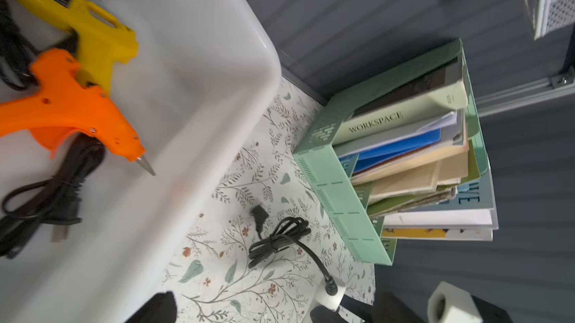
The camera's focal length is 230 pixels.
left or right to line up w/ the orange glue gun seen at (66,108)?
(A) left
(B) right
(A)
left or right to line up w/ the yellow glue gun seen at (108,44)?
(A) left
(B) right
(A)
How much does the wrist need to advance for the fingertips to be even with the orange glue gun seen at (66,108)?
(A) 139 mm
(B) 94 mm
(A)
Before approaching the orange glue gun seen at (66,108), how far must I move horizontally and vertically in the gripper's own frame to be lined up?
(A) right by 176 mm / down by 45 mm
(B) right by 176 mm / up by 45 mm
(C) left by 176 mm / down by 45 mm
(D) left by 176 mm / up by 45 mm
(D)
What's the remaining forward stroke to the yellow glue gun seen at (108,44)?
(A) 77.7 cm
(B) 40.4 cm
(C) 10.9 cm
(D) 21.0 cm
(D)
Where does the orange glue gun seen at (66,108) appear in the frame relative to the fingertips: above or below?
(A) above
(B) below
(A)
